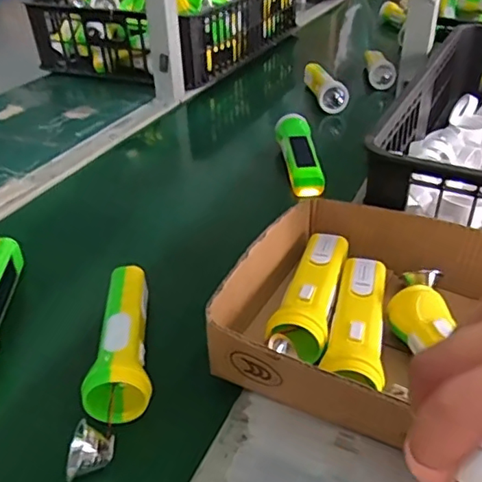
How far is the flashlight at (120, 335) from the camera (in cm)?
48.5
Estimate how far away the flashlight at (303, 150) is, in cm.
78.6
